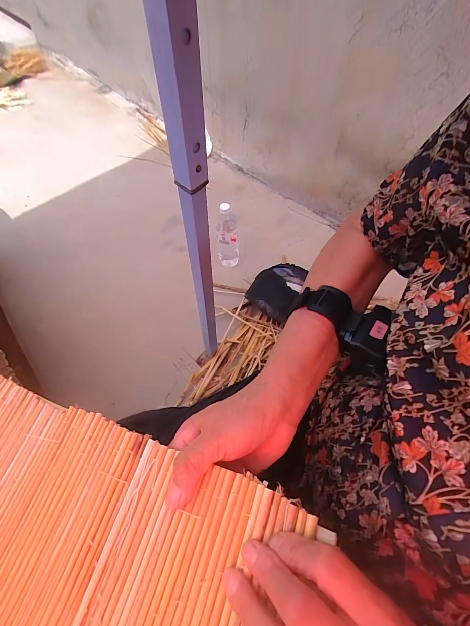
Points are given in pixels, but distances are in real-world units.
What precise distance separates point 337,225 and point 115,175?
92.5cm

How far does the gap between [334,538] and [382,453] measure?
0.265 feet

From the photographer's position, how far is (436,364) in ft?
0.646

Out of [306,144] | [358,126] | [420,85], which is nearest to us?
[420,85]

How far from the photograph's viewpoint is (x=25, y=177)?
150.3 centimetres

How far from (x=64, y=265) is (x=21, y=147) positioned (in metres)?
0.931

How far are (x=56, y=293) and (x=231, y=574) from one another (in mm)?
1073

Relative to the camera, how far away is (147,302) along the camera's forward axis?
41.63 inches

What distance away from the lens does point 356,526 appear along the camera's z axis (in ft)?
0.827

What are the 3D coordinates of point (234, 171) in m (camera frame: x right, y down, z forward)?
(-0.001, -0.642, 1.391)

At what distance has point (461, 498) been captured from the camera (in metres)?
0.178

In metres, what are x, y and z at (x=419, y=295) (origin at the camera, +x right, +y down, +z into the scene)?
(0.141, -0.013, 0.234)

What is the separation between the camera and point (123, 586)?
224mm

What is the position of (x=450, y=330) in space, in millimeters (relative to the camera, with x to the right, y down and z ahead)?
(139, 11, 199)

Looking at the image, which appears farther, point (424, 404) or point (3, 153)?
point (3, 153)

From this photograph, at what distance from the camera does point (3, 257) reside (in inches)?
44.31

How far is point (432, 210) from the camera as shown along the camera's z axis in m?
0.210

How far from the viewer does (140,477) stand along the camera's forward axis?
256mm

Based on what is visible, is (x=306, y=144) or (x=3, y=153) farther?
(x=3, y=153)

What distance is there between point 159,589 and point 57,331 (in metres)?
0.902

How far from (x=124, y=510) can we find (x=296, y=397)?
0.167m

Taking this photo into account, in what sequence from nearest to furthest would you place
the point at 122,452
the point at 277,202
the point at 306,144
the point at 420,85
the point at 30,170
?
the point at 122,452, the point at 420,85, the point at 306,144, the point at 277,202, the point at 30,170

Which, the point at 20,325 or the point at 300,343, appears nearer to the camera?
the point at 300,343
